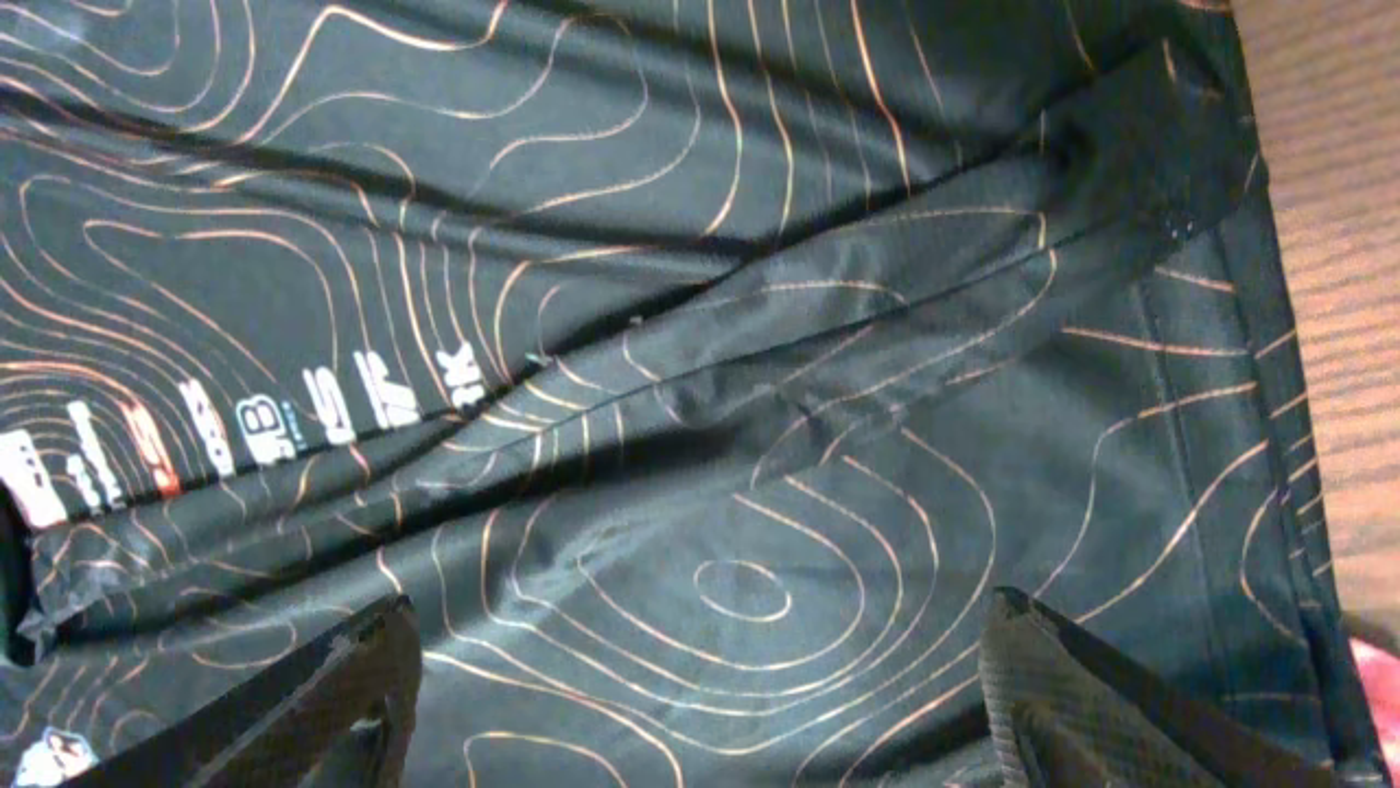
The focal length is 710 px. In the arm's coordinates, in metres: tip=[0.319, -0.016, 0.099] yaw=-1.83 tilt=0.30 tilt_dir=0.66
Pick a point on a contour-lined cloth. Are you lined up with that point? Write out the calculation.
Contour-lined cloth: pixel (744, 438)
Where the gripper would land: (790, 422)
Offset right in the picture ≈ -0.013 m
Offset up in the picture ≈ -0.006 m
Picture right, in the arm's axes = (cos(yaw), sin(yaw)) = (cos(-1.83), sin(-1.83)) = (-0.256, -0.967)
Picture up, in the arm's axes = (-sin(yaw), cos(yaw)) = (0.967, -0.256)
Move = offset right × picture right + offset up × picture up = -0.013 × (-0.256, -0.967) + (-0.006) × (0.967, -0.256) = (-0.002, 0.014) m
Goal = tip + move = (0.319, -0.016) + (-0.002, 0.014) = (0.317, -0.002) m
Distance to move = √((-0.002)² + 0.014²) = 0.014 m
Lined up (within 0.02 m)? 0.014 < 0.02, so yes
